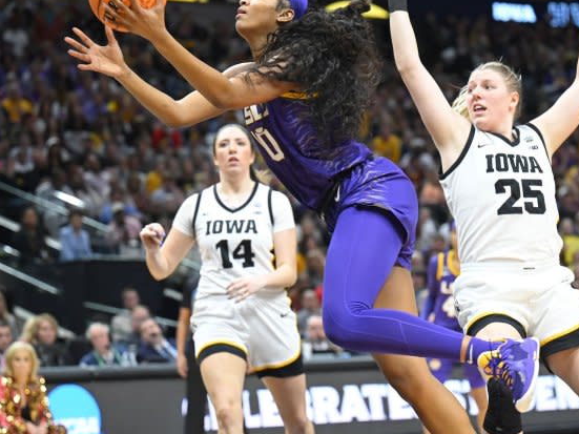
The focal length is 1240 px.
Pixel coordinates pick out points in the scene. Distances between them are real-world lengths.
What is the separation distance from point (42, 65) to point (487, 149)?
14343 millimetres

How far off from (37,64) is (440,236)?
7129 millimetres

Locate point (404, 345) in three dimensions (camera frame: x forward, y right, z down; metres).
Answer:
(5.01, 0.46, 0.52)

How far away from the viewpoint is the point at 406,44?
565cm

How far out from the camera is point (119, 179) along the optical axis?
1721 centimetres

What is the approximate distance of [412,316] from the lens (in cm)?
513

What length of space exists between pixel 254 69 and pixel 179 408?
622cm

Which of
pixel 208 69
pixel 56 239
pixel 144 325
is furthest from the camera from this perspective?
pixel 56 239

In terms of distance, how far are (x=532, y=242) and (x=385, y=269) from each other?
834 millimetres

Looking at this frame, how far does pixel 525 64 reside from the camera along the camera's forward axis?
26.5 m

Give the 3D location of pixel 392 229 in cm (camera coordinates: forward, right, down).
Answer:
(534, 44, 5)

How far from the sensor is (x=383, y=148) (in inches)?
809

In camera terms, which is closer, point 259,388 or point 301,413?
point 301,413

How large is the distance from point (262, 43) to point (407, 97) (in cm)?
1871

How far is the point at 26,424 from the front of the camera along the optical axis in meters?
10.0

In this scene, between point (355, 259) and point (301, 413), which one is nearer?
point (355, 259)

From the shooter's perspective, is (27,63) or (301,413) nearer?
(301,413)

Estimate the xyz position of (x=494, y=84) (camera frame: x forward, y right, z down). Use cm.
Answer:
(596, 99, -64)

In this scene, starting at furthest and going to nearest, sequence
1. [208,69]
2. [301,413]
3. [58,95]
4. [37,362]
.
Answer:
[58,95] → [37,362] → [301,413] → [208,69]

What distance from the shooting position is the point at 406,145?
69.4 ft

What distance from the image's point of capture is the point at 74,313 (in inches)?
587

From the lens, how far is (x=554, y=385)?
492 inches

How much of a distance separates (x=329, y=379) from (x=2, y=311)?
3.49 m
